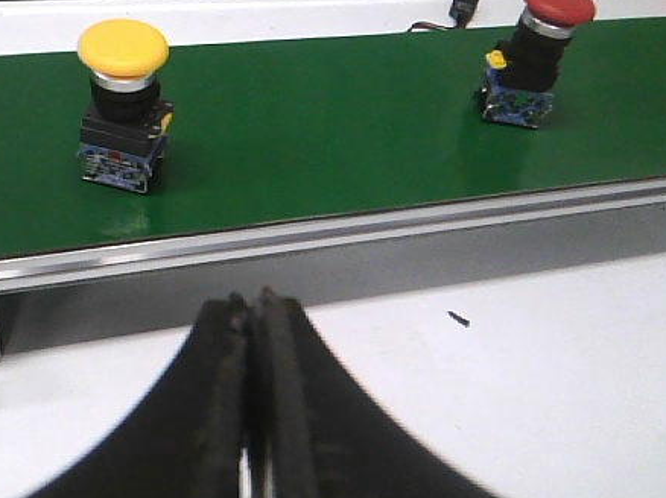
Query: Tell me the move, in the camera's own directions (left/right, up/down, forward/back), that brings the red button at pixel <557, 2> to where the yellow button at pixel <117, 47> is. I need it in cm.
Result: left 21.2cm / down 3.4cm / back 6.4cm
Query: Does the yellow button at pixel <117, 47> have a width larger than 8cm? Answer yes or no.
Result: no
